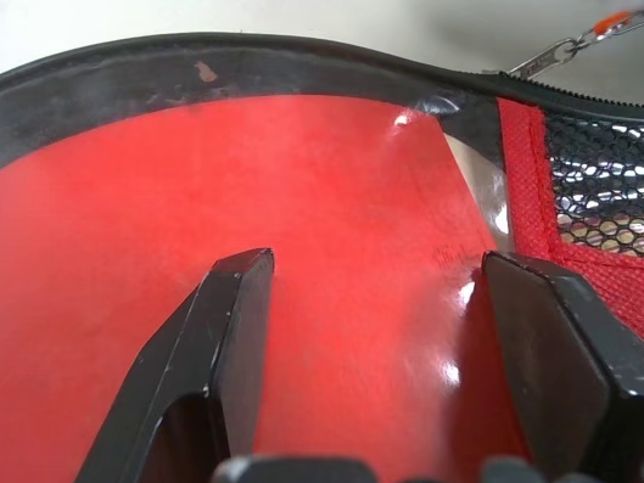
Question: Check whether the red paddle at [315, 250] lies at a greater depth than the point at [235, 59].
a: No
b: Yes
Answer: a

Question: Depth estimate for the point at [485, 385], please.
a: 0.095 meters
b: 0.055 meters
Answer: a

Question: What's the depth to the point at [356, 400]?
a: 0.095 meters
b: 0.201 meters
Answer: a

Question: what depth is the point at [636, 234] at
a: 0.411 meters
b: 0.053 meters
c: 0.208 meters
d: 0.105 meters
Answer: d

